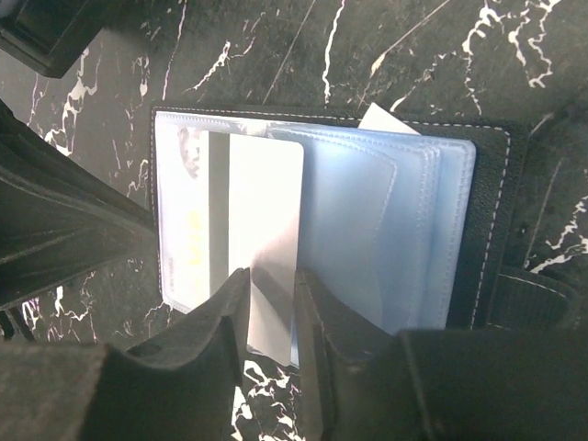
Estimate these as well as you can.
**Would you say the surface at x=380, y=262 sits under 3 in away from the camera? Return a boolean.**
False

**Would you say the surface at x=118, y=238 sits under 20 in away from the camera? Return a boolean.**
True

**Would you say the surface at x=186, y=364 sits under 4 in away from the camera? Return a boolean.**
True

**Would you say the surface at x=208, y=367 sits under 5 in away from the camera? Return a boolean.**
True

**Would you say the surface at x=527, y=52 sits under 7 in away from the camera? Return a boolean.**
True

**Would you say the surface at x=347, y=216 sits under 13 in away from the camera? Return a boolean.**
True

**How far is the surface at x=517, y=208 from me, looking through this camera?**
4.4 in from the camera.

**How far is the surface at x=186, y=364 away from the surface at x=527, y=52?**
Just about 4.3 in.

